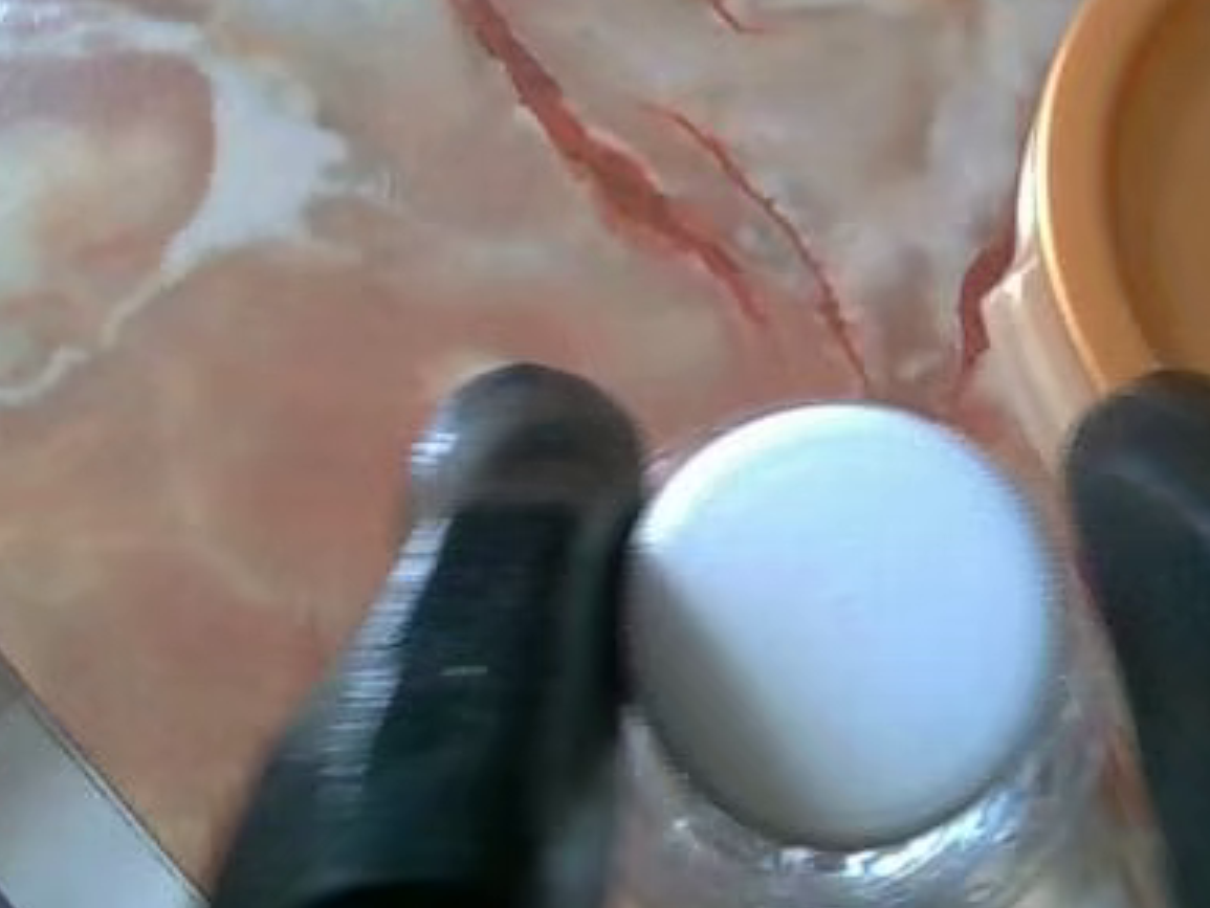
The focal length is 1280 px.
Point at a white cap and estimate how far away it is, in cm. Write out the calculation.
Pixel: (843, 579)
Edge pixels: (842, 406), (842, 846)
Apparent span = 846 − 406 = 440 px
Actual span ≈ 2.7 cm
Distance = focal length × actual span / apparent span = 1280 × 2.7 / 440 = 7.9 cm
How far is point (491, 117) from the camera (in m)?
0.251
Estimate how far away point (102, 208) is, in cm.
24.5
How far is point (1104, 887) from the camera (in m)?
0.197
